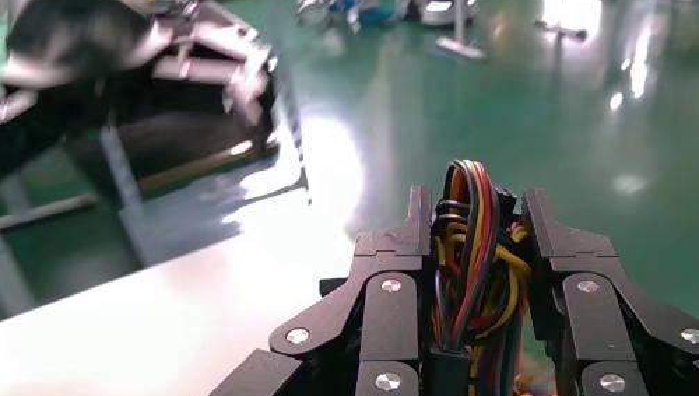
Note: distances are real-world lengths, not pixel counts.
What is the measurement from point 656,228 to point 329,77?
202.4 centimetres

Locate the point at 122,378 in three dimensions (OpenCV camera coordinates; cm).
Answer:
(-30.4, 24.6, 87.9)

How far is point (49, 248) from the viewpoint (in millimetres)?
2361

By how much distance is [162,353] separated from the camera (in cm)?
90.7

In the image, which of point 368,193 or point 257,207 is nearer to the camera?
point 257,207

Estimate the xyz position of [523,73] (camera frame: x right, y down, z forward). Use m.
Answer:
(0.914, -0.652, 3.102)

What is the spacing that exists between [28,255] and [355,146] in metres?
1.277

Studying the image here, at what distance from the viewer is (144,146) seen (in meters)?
1.854

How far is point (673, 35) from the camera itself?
3296 millimetres

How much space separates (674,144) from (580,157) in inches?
15.73

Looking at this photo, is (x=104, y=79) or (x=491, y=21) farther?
(x=491, y=21)

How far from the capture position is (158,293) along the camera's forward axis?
1.027 meters

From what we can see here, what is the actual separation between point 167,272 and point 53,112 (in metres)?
0.806

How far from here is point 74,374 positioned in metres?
0.904

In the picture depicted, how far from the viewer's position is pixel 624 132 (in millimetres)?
2460

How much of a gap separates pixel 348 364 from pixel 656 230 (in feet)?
6.765

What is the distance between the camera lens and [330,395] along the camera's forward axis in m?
0.102

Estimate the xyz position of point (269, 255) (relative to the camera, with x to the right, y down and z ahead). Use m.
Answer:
(-0.131, 0.097, 1.064)

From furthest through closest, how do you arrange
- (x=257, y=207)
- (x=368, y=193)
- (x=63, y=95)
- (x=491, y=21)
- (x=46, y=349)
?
(x=491, y=21), (x=368, y=193), (x=257, y=207), (x=46, y=349), (x=63, y=95)

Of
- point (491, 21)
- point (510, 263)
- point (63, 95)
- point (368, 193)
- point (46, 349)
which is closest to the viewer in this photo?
point (510, 263)

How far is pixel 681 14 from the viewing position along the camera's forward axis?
3576mm

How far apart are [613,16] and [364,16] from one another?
62.94 inches

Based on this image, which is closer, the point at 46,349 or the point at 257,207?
the point at 46,349
